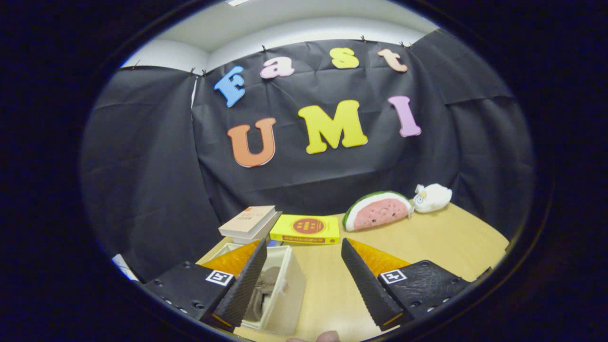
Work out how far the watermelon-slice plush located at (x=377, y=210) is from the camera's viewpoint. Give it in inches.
21.0
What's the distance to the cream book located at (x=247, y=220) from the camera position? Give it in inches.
24.0
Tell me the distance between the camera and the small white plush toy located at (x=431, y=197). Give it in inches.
19.4
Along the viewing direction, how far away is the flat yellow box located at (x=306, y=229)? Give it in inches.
21.8
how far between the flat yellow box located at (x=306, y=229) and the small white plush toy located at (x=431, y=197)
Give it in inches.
22.7
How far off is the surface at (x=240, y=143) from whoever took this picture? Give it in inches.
36.2
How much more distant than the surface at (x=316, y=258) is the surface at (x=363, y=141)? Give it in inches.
15.3
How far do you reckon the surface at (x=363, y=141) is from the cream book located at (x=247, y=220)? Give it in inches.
30.2
